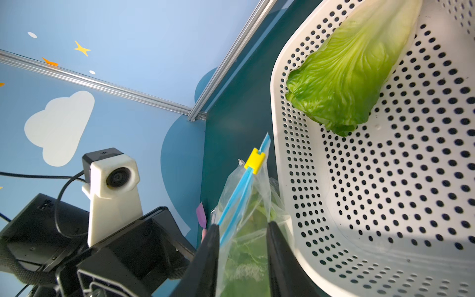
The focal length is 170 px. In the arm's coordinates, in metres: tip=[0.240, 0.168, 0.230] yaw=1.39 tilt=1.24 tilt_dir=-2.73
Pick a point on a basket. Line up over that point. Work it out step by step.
Basket: pixel (378, 189)
Where the gripper would land: (400, 231)
Error right in the picture: about -0.008 m
Error up in the picture: about 0.047 m
Picture right, in the arm's axes = (cos(yaw), sin(yaw)) = (cos(1.39), sin(1.39)) = (0.180, 0.984)
Picture up, in the arm's axes = (-sin(yaw), cos(yaw)) = (-0.984, 0.180)
Move = error right * picture right + error up * picture up = -0.008 * (0.180, 0.984) + 0.047 * (-0.984, 0.180) = (-0.048, 0.001) m
Target = tip + move = (0.240, 0.168) + (-0.048, 0.001) = (0.192, 0.169) m
Distance to move = sqrt((-0.048)^2 + 0.001^2) = 0.048 m
Lined up already (within 0.02 m)? 0.048 >= 0.02, so no
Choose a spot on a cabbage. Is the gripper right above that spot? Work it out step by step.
Cabbage: pixel (335, 85)
Where the gripper would land: (400, 231)
Error right in the picture: about 0.017 m (as if seen from straight overhead; perspective puts the point's pixel left of the landing spot)
Error up in the picture: about 0.150 m
Picture right, in the arm's axes = (cos(yaw), sin(yaw)) = (cos(1.39), sin(1.39)) = (0.180, 0.984)
Picture up, in the arm's axes = (-sin(yaw), cos(yaw)) = (-0.984, 0.180)
Move = error right * picture right + error up * picture up = 0.017 * (0.180, 0.984) + 0.150 * (-0.984, 0.180) = (-0.145, 0.044) m
Target = tip + move = (0.240, 0.168) + (-0.145, 0.044) = (0.095, 0.212) m
Distance to move = sqrt((-0.145)^2 + 0.044^2) = 0.152 m
Lined up (within 0.02 m)? 0.152 >= 0.02, so no
